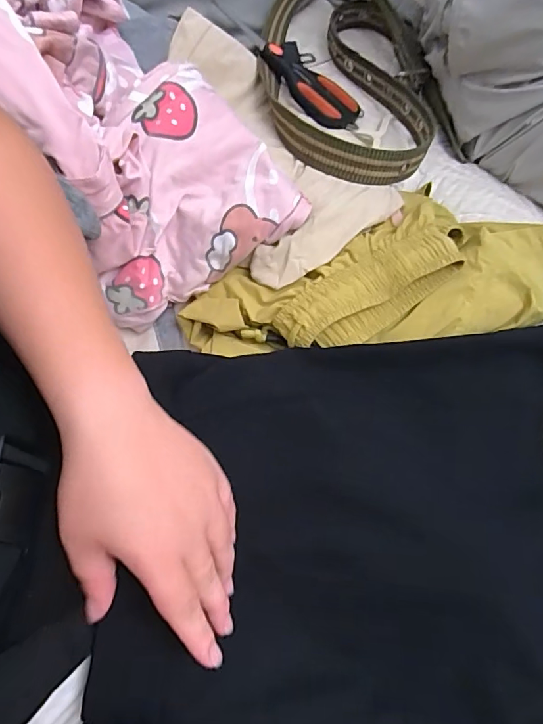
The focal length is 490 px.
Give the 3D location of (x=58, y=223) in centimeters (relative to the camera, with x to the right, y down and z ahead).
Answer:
(-12.7, -8.2, 28.8)

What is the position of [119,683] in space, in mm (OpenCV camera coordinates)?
(-91, 193, 288)

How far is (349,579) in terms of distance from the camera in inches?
12.87

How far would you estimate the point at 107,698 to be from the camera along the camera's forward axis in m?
0.284

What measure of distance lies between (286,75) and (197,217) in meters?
0.252

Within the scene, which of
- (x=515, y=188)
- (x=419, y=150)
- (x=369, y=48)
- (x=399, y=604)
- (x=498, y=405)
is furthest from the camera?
(x=369, y=48)

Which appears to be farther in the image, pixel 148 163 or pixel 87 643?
pixel 148 163

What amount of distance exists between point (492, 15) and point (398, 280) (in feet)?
0.854

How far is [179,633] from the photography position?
0.259m

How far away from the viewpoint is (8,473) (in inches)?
9.66

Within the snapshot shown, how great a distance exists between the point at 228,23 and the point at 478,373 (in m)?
0.508

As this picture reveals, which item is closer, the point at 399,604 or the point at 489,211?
the point at 399,604

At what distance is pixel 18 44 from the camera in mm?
357

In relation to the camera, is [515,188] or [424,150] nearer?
[424,150]

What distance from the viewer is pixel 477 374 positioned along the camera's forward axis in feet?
1.403

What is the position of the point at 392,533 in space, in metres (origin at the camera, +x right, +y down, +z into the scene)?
(0.084, 0.120, 0.338)

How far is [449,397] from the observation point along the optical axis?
412mm

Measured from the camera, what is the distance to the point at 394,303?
435 millimetres

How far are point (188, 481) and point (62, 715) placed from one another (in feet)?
0.543

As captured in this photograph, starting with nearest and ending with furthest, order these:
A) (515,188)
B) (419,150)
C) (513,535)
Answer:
(513,535) → (419,150) → (515,188)

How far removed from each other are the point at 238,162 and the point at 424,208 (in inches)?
6.97

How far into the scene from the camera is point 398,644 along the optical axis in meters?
0.329

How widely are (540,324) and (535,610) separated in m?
0.244
